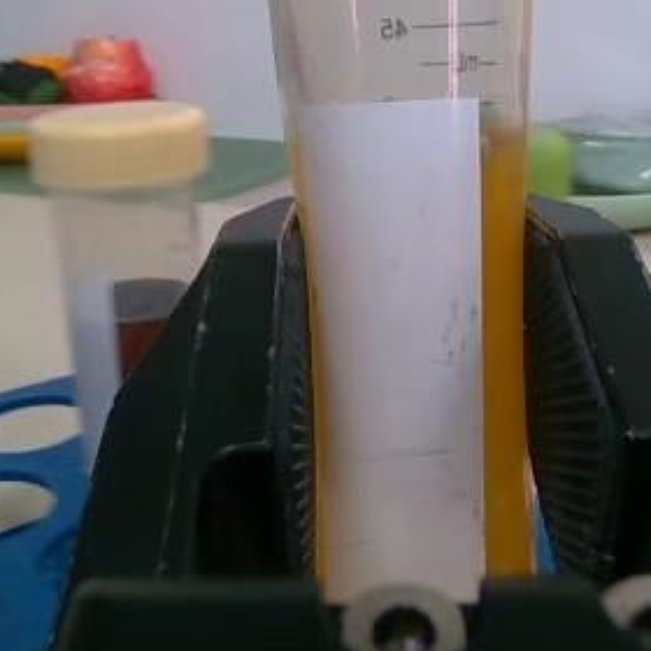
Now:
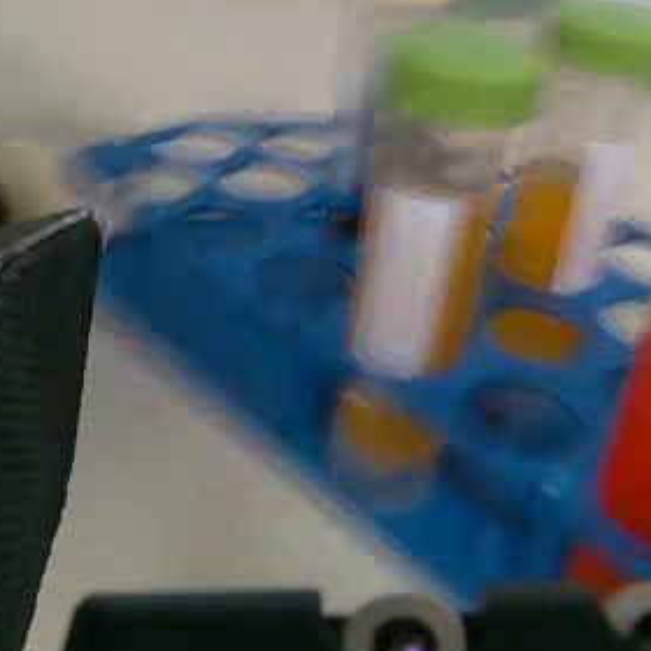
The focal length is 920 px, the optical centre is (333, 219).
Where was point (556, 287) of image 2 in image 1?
hidden
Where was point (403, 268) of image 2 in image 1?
out of view
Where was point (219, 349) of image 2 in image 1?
out of view
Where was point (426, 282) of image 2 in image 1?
out of view
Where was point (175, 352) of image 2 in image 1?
out of view
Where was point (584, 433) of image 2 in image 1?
out of view
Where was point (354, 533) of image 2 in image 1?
out of view
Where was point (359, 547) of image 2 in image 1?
out of view
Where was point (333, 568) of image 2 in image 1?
out of view
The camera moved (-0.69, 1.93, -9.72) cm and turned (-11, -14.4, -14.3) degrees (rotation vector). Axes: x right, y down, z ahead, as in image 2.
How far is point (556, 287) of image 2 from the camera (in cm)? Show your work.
In image 1: hidden, so can't triangulate
Estimated depth ≈ 25.0 cm
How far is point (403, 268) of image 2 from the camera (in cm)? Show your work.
In image 1: out of view, so can't triangulate
Estimated depth ≈ 19.8 cm
